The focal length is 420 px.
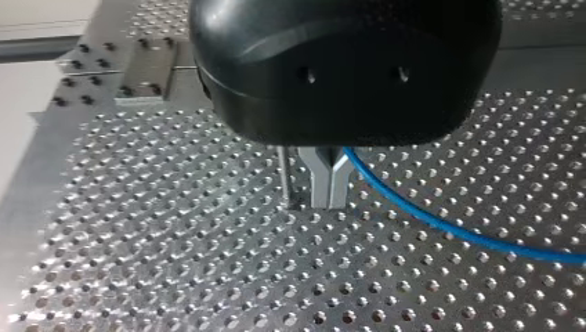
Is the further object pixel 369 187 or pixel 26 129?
pixel 26 129

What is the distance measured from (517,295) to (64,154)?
1.306 ft

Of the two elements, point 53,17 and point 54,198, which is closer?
point 54,198

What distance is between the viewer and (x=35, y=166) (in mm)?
387

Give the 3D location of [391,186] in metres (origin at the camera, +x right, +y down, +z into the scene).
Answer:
(0.078, 0.006, 0.350)

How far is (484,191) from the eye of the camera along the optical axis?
347 millimetres

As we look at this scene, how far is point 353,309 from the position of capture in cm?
29.2

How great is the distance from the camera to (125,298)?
30.8 centimetres

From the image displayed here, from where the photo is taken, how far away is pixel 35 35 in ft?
5.667

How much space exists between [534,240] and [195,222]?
26.1 cm

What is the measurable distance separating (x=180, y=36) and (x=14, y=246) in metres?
0.287

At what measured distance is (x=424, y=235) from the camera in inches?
12.74

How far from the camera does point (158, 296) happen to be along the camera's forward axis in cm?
30.5

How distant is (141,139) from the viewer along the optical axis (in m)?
0.404

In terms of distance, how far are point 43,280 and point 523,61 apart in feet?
1.578

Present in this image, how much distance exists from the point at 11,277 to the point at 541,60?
0.520 metres

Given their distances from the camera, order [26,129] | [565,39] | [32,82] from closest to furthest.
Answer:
[565,39], [26,129], [32,82]

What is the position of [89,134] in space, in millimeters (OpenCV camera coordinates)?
(-202, -43, 408)

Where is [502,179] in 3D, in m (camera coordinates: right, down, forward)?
(0.169, 0.000, 0.348)

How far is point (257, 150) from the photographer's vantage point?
1.258ft

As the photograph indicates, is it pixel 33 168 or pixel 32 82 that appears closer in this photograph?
pixel 33 168

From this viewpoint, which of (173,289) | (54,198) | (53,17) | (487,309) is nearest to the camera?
(487,309)

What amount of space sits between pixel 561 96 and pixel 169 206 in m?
0.377
